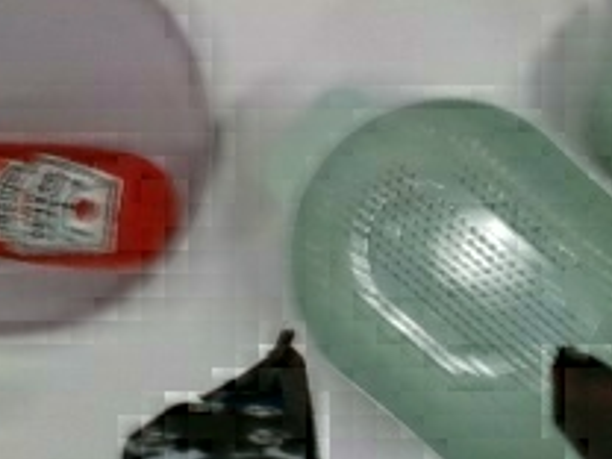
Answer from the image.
Input: What is the depth value of the point at (595, 313), in centimeters?
Output: 53.9 centimetres
Input: Is the strainer at (489, 286) less than 30 centimetres from the camera?
Output: nope
Input: Find the distance between the point at (486, 407) and the camera. Measure in centimeters.
Output: 53.1 centimetres
Input: distance from camera to the point at (248, 436), in centimeters?
Output: 12.3 centimetres
Input: Taking 97 centimetres as the threshold, is the point at (133, 257) beyond it from the camera?
Output: nope
Input: Estimate the camera's range to the point at (589, 119). Measure in centimeters.
Output: 57.1 centimetres
